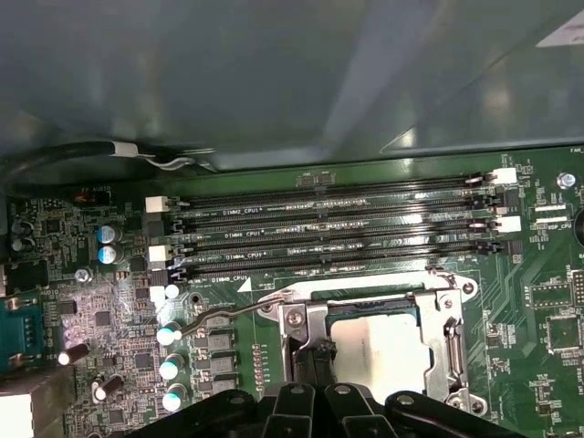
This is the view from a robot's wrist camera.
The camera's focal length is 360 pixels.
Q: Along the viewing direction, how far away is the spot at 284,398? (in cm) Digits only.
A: 11
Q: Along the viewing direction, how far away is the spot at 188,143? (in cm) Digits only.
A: 13
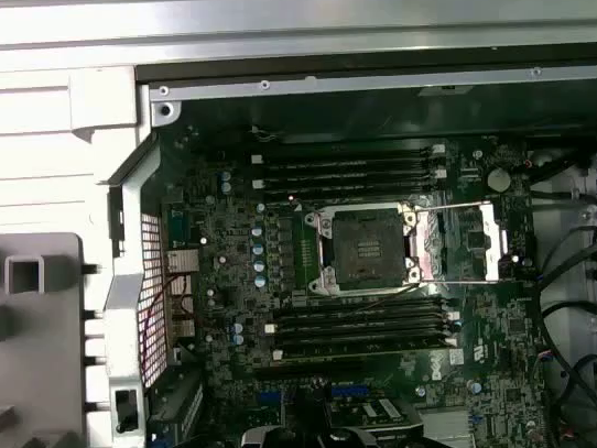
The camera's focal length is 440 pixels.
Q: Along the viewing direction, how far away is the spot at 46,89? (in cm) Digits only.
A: 37
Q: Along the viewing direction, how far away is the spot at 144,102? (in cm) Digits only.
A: 21
